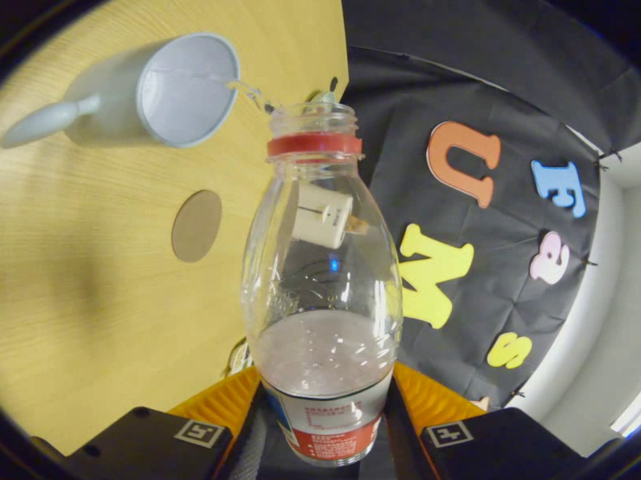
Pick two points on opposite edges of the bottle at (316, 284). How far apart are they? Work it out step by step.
Actual span: about 5.9 cm
Edges: (241, 296), (398, 273)
Apparent span = sqrt((398 - 241)^2 + (296 - 273)^2) = 159 px
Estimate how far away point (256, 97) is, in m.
0.331
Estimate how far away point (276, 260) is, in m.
0.088
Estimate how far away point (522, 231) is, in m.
0.885
